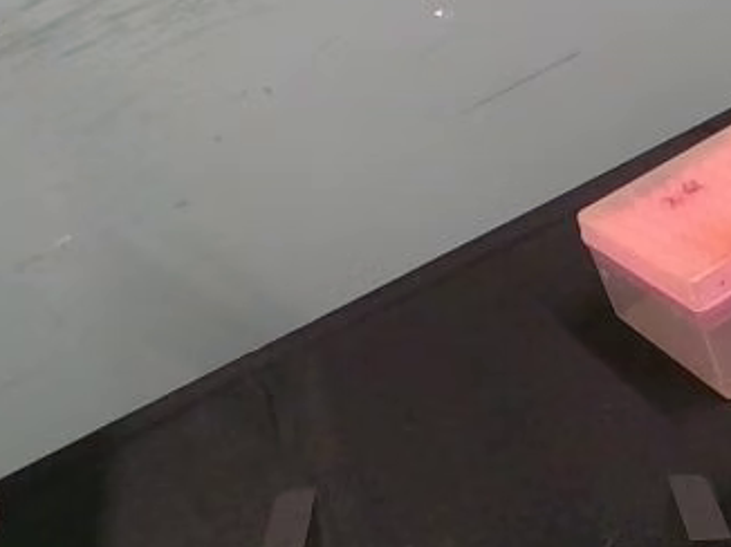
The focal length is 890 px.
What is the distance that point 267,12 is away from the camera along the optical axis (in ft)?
2.054

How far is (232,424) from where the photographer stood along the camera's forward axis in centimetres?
41.1

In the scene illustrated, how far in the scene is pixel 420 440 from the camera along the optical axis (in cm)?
34.8

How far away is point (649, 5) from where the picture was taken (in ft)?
2.283

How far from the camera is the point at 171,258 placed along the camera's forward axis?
2.304 ft

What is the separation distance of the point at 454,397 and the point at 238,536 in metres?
0.097

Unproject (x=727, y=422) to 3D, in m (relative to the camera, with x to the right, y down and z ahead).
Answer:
(0.118, 0.049, 0.286)

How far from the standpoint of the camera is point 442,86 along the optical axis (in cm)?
68.6

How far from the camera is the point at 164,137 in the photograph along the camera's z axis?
0.651 metres

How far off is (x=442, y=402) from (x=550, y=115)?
42.0 centimetres

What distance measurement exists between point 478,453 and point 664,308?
87 mm

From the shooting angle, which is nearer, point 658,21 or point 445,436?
point 445,436

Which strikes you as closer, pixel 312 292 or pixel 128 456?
pixel 128 456

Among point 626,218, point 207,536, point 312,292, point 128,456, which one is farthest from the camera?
point 312,292

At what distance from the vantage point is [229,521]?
1.203ft

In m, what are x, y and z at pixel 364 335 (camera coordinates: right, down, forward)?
(0.000, 0.028, 0.421)

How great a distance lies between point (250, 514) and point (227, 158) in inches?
14.20

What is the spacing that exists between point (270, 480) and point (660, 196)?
0.624 ft

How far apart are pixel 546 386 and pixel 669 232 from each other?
82 mm

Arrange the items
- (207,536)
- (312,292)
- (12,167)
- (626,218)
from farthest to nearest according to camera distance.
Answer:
(312,292)
(12,167)
(207,536)
(626,218)

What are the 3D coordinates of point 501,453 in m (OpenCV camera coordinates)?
(0.049, 0.064, 0.321)

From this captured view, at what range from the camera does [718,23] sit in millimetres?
719

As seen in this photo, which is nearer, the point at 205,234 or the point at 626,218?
the point at 626,218
